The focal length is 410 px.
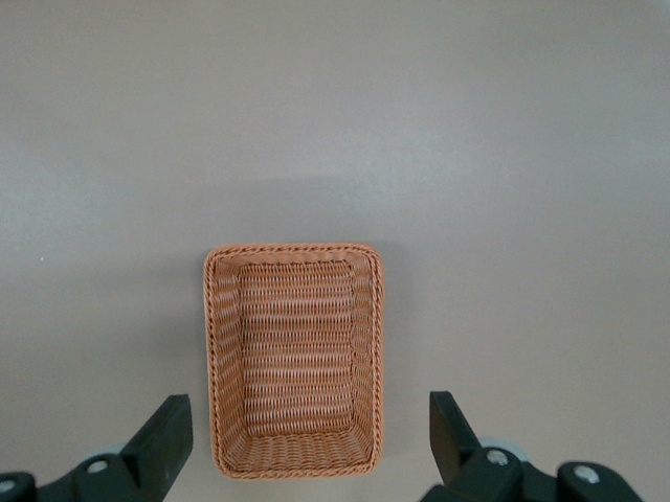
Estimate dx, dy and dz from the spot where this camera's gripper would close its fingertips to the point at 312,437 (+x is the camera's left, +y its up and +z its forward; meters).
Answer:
(0.029, -0.233, 0.473)

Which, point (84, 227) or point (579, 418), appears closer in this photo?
point (84, 227)

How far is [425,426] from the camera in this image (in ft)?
2.113

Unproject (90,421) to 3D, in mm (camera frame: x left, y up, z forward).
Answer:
(385, -264, 625)

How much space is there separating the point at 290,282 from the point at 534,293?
37.9cm

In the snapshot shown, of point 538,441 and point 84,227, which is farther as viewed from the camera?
point 538,441

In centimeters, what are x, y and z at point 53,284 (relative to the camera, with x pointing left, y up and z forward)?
(42.7, -4.9, 60.4)

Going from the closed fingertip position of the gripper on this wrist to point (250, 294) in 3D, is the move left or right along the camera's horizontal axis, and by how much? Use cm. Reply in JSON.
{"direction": "left", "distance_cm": 12.0}

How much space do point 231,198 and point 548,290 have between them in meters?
0.506

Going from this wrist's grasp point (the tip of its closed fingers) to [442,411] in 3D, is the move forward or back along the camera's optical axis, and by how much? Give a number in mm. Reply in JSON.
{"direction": "back", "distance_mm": 33}

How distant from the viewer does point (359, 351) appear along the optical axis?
608 millimetres

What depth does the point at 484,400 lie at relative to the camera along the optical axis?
0.643 meters

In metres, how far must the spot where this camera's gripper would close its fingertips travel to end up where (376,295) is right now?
0.398

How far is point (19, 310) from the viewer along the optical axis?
1.988 ft

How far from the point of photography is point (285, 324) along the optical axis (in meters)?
0.618

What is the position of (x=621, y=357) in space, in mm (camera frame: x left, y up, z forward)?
(-455, -168, 643)

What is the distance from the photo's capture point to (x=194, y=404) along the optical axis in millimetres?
628

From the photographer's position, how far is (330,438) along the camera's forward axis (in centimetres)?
63.6

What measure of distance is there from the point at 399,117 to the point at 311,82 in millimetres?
138

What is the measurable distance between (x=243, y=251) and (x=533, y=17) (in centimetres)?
54.2

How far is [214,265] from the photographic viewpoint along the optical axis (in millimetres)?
559

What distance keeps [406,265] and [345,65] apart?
0.308m

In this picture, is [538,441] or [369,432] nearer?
[369,432]

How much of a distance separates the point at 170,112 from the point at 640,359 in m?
0.823

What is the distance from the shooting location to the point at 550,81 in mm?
598
